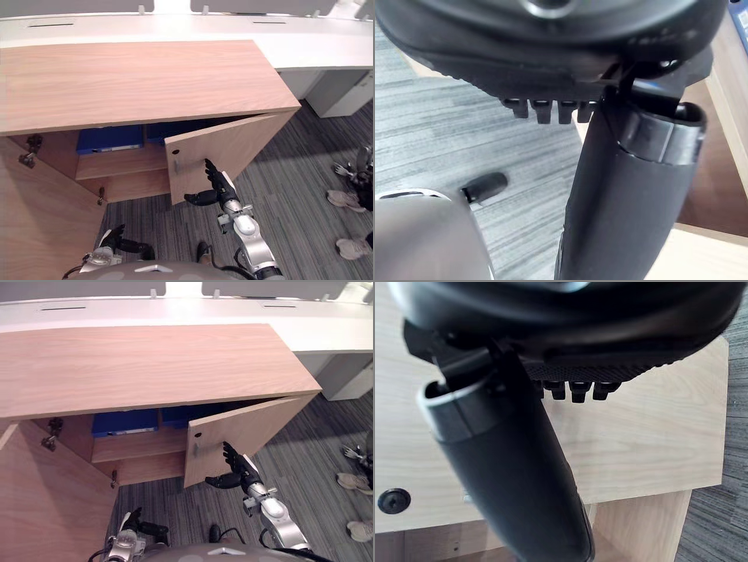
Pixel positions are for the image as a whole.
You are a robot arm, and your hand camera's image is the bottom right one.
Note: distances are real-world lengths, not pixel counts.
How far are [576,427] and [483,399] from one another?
0.246 meters

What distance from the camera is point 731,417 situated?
1.850 feet

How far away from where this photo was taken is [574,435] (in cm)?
26.2

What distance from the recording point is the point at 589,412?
27.8 cm

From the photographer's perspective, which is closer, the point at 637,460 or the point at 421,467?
the point at 421,467

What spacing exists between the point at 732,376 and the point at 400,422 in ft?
2.712

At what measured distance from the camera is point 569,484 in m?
0.065

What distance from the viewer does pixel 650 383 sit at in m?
0.314

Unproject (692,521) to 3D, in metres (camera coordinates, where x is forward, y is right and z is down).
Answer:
(0.622, 0.456, 0.350)

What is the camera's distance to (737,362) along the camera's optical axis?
0.561m

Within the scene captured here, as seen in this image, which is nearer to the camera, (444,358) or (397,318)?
(444,358)

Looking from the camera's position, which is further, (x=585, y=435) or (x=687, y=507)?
(x=687, y=507)

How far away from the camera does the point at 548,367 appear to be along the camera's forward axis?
0.199 feet

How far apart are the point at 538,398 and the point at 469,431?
0.90 inches

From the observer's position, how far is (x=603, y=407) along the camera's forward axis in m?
0.292

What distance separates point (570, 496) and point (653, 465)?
326 mm

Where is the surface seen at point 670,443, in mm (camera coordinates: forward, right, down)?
(350, 211, 39)
